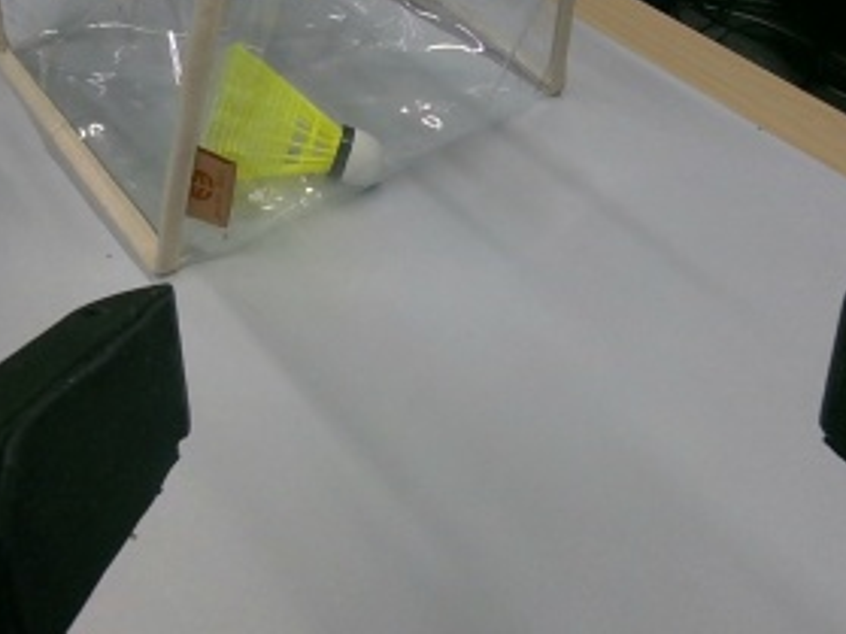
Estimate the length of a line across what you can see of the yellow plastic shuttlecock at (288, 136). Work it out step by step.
Physical size ≈ 4.3 cm
Edge pixels: (259, 178), (311, 104)
Size in pixels = √((311 − 259)² + (178 − 104)²) = 90 px
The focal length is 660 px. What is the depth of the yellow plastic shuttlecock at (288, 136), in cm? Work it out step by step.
Depth = focal length × physical size / size in pixels = 660 × 4.3 / 90 = 31.5 cm
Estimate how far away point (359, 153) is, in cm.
31.4
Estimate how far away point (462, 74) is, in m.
0.40
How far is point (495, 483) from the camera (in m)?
0.24
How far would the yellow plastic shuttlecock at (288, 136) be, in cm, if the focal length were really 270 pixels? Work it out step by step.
Depth = focal length × physical size / size in pixels = 270 × 4.3 / 90 = 12.9 cm
